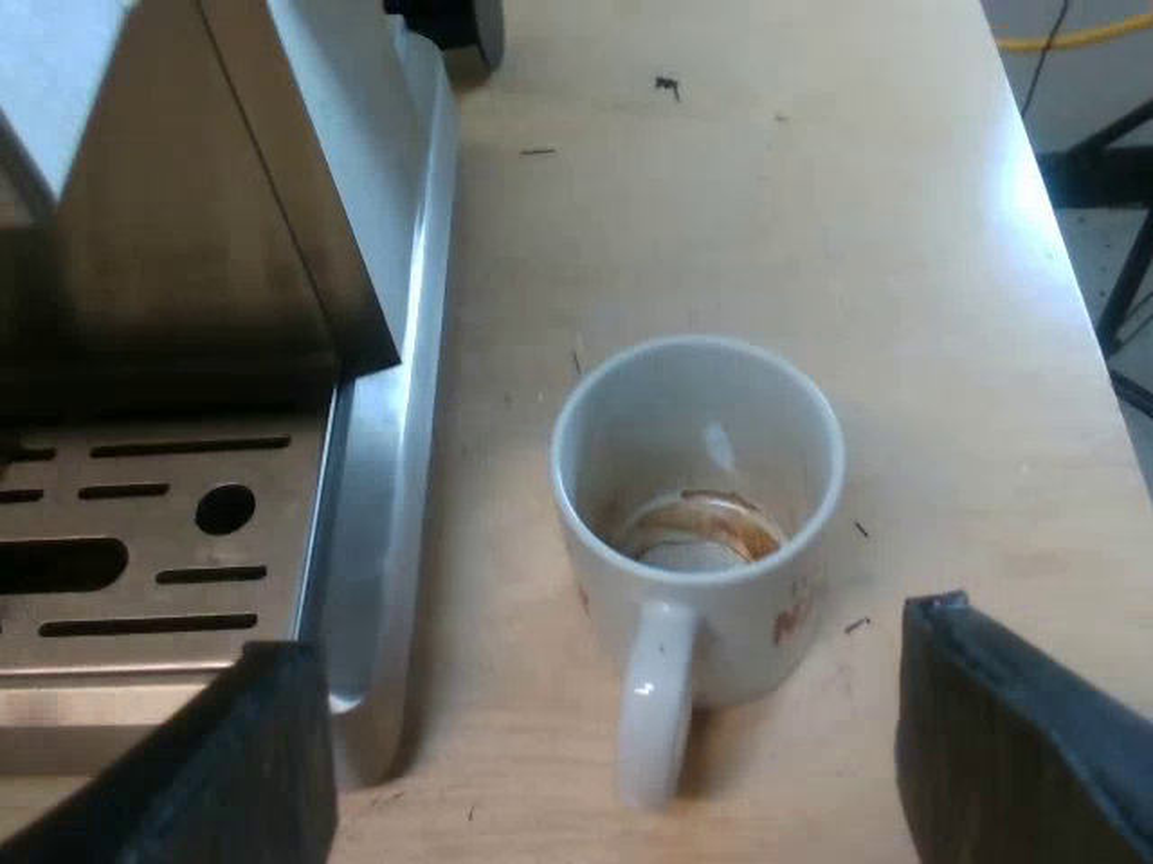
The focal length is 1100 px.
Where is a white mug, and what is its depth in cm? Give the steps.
Pixel: (698, 450)
Edges: (670, 339), (750, 697)
Span in pixels = √((750 − 670)² + (697 − 339)²) = 367 px
Physical span ≈ 11.7 cm
Depth = focal length × physical span / span in pixels = 1100 × 11.7 / 367 = 35.1 cm
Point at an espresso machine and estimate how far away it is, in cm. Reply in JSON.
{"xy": [226, 170], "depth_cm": 31.9}
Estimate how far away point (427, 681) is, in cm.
37.4
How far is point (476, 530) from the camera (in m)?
0.404
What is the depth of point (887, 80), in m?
0.524
